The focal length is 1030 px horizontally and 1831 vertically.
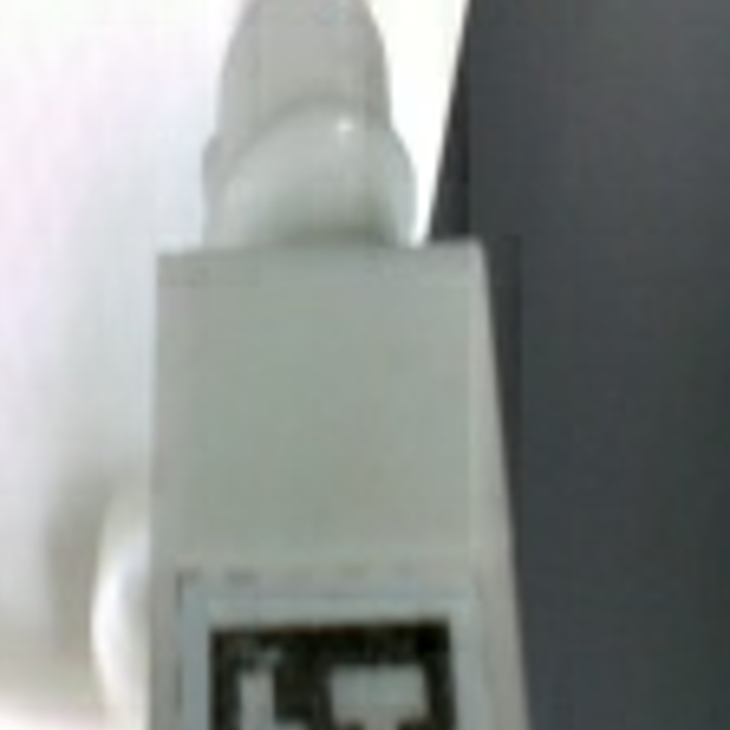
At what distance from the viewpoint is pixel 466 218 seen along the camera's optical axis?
0.894 ft

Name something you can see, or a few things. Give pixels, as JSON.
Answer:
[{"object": "leg", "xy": [329, 596]}]

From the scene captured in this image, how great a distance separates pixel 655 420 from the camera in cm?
29.5

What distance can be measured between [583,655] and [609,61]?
0.323 ft

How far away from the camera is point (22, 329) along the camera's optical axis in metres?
0.26

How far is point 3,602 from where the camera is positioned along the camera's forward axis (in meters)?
0.27

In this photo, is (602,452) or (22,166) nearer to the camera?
(22,166)

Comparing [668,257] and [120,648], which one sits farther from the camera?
[668,257]

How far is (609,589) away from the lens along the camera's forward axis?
30.5 cm

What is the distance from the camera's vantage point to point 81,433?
10.36 inches

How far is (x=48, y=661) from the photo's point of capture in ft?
0.86

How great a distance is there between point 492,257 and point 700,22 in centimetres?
6.1

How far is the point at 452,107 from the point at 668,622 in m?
0.11

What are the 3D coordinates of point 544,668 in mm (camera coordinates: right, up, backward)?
(52, -50, -306)

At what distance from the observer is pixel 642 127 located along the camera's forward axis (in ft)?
0.91

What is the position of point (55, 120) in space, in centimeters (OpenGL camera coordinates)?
(-7.5, 3.4, -24.6)

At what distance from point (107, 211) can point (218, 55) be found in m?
0.04
